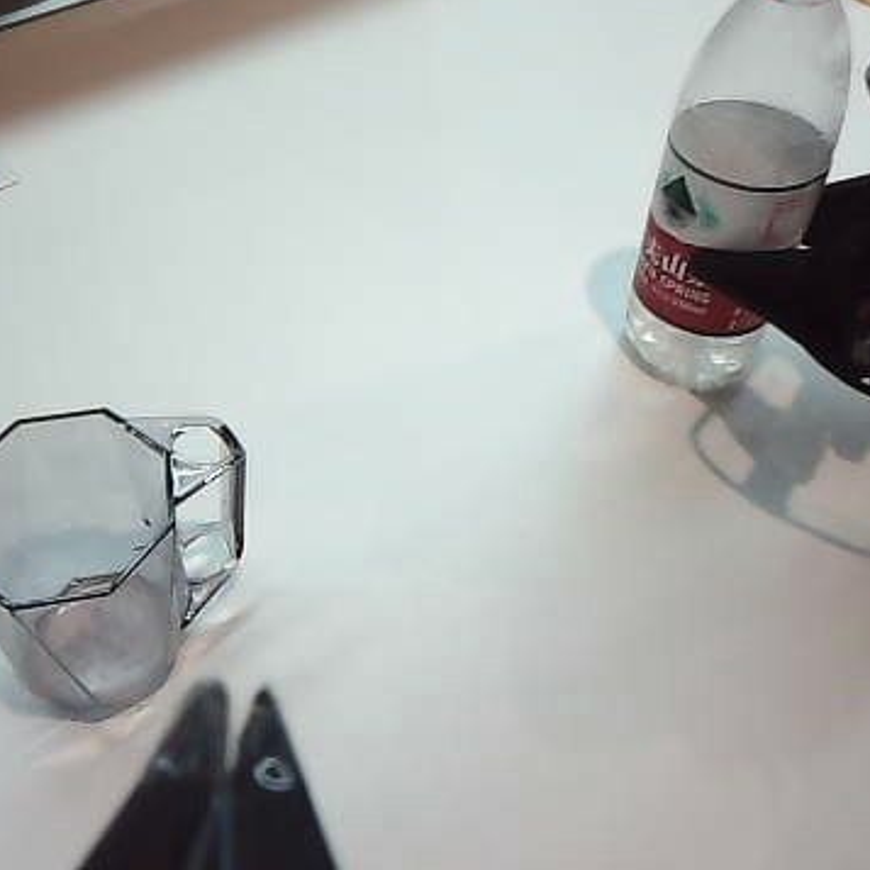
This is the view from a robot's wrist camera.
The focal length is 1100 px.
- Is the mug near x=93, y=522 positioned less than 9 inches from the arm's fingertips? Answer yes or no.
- No.
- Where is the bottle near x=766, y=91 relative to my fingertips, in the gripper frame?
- Right 6.6 inches, down 2.4 inches, forward 13.6 inches.
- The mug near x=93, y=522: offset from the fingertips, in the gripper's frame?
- Left 3.8 inches, down 9.0 inches, forward 11.4 inches.
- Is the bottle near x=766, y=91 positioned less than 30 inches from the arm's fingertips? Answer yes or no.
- Yes.
